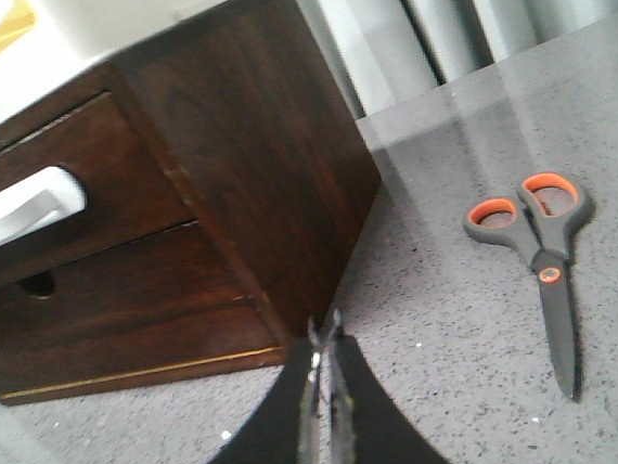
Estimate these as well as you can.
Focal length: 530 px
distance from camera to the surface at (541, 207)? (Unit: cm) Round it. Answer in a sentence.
Its depth is about 35 cm.
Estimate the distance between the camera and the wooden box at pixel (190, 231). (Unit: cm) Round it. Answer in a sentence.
I'd say 31 cm.
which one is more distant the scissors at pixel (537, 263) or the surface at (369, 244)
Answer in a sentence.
The more distant is the surface at (369, 244).
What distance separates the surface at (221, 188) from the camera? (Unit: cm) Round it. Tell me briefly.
Estimated at 31 cm.
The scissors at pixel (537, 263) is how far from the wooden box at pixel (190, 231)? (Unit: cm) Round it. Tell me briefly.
approx 20 cm
